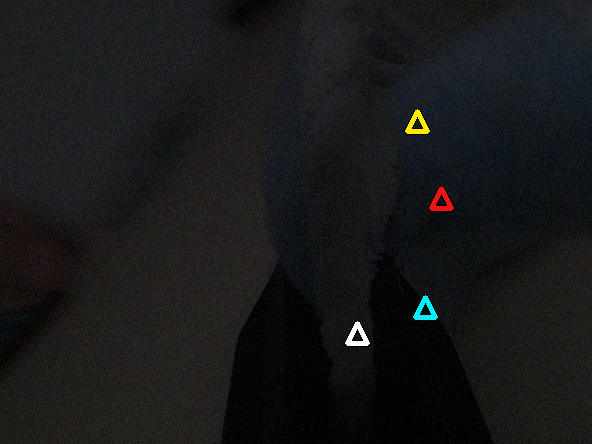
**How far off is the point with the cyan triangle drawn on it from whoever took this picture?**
67 mm

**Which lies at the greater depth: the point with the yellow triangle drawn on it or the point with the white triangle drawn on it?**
the point with the yellow triangle drawn on it

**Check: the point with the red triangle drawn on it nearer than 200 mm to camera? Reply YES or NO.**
YES

